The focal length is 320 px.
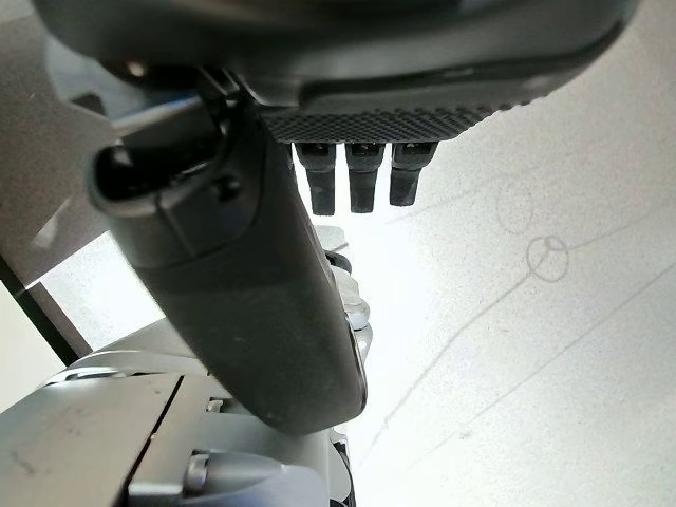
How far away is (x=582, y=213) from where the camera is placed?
25.43 inches

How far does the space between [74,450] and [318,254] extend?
0.066m

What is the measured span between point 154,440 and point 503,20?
3.86 inches

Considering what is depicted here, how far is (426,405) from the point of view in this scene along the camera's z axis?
648 millimetres

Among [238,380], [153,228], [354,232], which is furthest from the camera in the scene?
[354,232]

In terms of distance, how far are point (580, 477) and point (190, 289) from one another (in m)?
0.941

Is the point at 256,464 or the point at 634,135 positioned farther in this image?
the point at 634,135

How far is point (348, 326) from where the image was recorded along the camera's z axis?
0.081 metres

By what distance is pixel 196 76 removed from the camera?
0.161 ft

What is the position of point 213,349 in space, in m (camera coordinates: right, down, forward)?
(-0.025, 0.017, 0.064)

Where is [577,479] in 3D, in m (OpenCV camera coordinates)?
(0.514, 0.460, 0.672)

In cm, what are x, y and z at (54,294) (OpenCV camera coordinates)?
(-54.9, 5.9, 61.6)

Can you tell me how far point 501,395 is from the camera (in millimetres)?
654

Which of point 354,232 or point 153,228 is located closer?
point 153,228

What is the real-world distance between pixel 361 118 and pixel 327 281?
0.135ft

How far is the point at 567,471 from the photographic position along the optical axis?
0.670 metres

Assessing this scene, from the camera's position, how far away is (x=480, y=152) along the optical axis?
62.5 cm

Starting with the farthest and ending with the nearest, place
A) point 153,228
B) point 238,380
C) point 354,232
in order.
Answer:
point 354,232 → point 238,380 → point 153,228

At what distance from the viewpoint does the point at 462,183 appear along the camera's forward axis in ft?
2.051

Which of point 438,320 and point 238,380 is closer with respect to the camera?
point 238,380

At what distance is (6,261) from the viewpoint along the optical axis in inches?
22.98

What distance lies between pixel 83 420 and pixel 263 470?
44 millimetres

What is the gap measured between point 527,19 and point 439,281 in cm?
62.1
